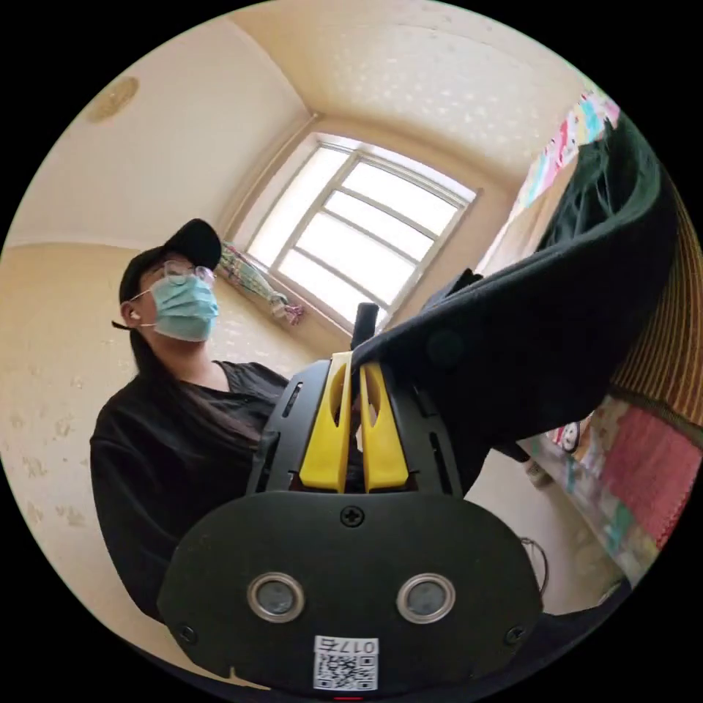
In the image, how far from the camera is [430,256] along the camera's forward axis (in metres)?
1.55

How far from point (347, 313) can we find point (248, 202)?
1.76m

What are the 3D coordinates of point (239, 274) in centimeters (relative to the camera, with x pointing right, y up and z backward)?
(-117.5, 87.0, -183.0)

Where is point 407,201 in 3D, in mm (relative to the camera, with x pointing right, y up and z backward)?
(524, 1510, -1585)

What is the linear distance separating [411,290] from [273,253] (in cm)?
157.6

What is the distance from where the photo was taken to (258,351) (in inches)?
54.17

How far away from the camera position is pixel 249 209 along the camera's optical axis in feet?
5.75

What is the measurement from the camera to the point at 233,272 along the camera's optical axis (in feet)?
6.06

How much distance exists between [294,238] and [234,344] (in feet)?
4.50

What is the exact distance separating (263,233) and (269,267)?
1.605 ft

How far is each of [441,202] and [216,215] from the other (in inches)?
94.57

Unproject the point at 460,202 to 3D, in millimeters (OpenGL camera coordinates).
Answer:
(994, 1439, -1396)

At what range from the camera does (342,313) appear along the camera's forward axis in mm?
1939

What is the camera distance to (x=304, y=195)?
182.0 cm

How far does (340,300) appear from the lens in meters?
1.93

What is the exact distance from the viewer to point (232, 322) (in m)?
1.46

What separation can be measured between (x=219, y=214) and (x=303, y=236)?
107.9 centimetres

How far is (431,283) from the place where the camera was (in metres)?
1.55
